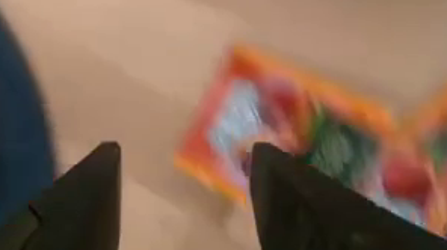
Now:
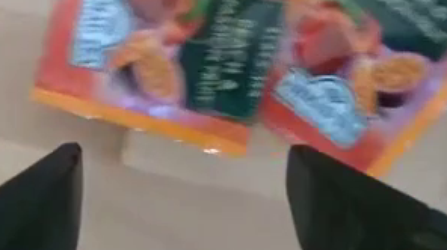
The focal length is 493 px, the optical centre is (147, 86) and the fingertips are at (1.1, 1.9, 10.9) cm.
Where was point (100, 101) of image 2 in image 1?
[219, 177]
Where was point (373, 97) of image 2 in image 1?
[444, 228]
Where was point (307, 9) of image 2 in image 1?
[398, 148]
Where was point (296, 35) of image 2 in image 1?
[386, 165]
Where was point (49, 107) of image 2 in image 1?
[181, 172]
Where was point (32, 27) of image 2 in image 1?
[185, 112]
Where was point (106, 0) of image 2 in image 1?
[243, 104]
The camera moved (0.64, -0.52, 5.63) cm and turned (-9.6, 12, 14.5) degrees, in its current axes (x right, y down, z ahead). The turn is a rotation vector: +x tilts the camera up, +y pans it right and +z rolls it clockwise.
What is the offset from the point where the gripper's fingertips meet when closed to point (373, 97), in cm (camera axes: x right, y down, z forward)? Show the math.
Same point in image 1: (444, 228)
Lens distortion: small
Corrected for the turn = (444, 228) rotated by (9.6, -12, -14.5) degrees = (326, 76)
Shift in x = 326 - 373 = -47 px
Pixels from centre = 326 - 147 = 179 px
Depth = (focal length * move right - pixels from centre * move ahead) / shift = (493 * 0.64 - 179 * 5.63) / (-47) = (315.52 - 1007.77) / (-47) = -692.25 / (-47) = 14.7 cm
Right of the camera = (x - centre x) * depth / focal length = (373 - 147) * 14.7 / 493 = 6.7 cm
Down from the camera = (y - centre y) * depth / focal length = (97 - 86) * 14.7 / 493 = 0.3 cm
Offset = (right, down, depth) - fingertips = (6.7, 0.3, 14.7) - (1.1, 1.9, 10.9) = (5.6, -1.6, 3.8) cm
Would the fingertips close on that exact spot? no
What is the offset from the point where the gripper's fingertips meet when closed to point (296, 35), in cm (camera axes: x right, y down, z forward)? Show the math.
Same point in image 1: (386, 165)
Lens distortion: small, but the parallax is too slight for a reliable depth
Depth: about 15.2 cm
Right of the camera = (x - centre x) * depth / focal length = (296 - 147) * 15.2 / 493 = 4.6 cm
Down from the camera = (y - centre y) * depth / focal length = (35 - 86) * 15.2 / 493 = -1.6 cm
Offset = (right, down, depth) - fingertips = (4.6, -1.6, 15.2) - (1.1, 1.9, 10.9) = (3.5, -3.5, 4.3) cm
Would the fingertips close on that exact spot? no
